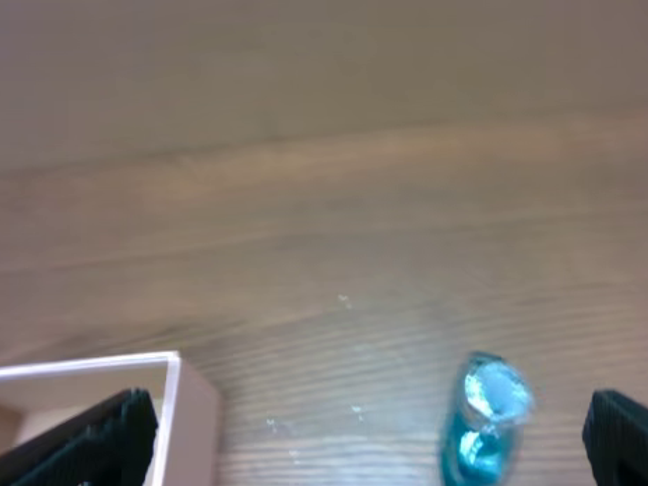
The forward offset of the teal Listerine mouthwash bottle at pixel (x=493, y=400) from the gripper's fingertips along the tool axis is 10 cm.
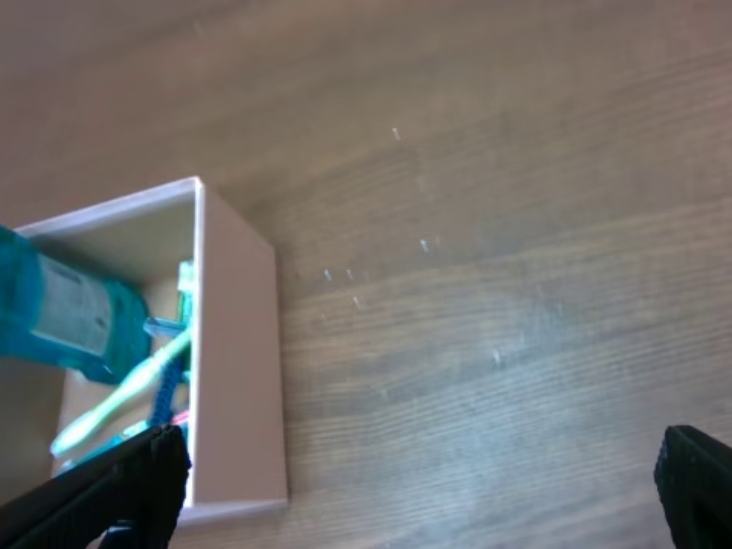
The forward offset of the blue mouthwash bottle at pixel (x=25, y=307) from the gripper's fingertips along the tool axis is 18 cm.
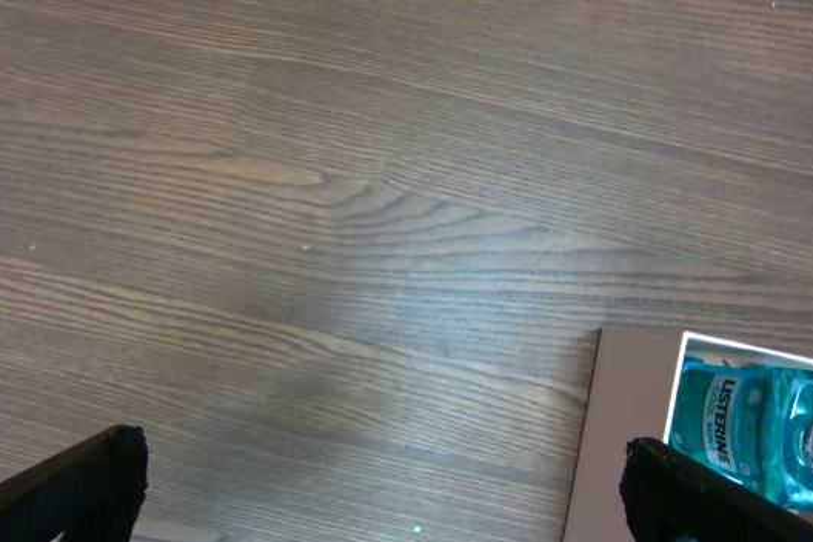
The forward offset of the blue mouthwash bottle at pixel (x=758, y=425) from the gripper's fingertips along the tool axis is 14 cm.
